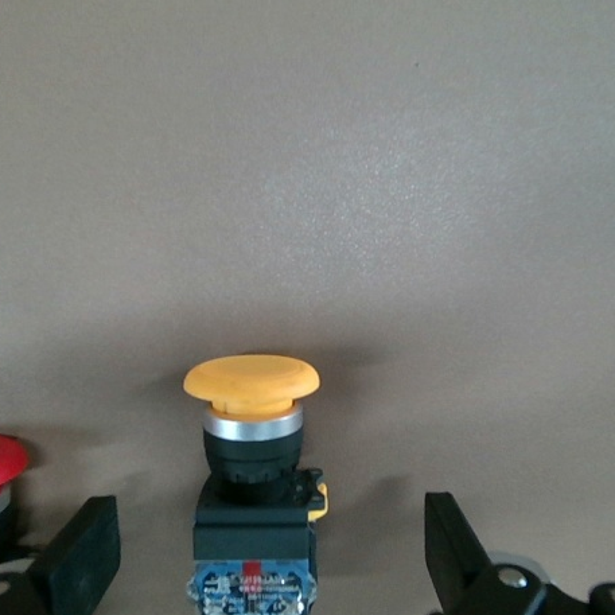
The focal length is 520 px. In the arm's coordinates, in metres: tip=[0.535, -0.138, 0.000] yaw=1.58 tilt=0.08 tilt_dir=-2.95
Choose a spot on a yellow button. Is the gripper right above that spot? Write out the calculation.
Yellow button: pixel (250, 433)
Spot straight below the gripper: (271, 503)
Error right in the picture ≈ -0.005 m
Error up in the picture ≈ 0.026 m
Picture right, in the arm's axes = (cos(yaw), sin(yaw)) = (cos(1.58), sin(1.58)) = (-0.009, 1.000)
Picture up, in the arm's axes = (-sin(yaw), cos(yaw)) = (-1.000, -0.009)
Move = error right × picture right + error up × picture up = -0.005 × (-0.009, 1.000) + 0.026 × (-1.000, -0.009) = (-0.026, -0.005) m
New position = tip + move = (0.535, -0.138) + (-0.026, -0.005) = (0.509, -0.143) m
Distance to move = √((-0.026)² + (-0.005)²) = 0.026 m
Lined up (within 0.02 m)? 0.026 ≥ 0.02, so no
